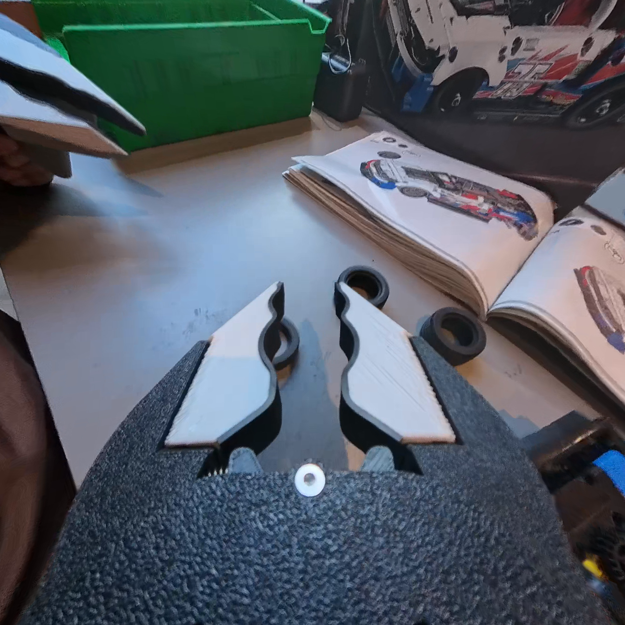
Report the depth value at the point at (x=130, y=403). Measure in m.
Estimated at 0.169 m.

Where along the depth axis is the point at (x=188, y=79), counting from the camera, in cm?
Close to 28.4 cm.

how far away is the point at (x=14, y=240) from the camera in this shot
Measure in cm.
About 22.4 cm from the camera.

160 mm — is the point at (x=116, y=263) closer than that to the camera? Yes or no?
no

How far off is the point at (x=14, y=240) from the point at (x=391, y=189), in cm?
34.8 cm

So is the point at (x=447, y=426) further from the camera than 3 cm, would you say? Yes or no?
yes

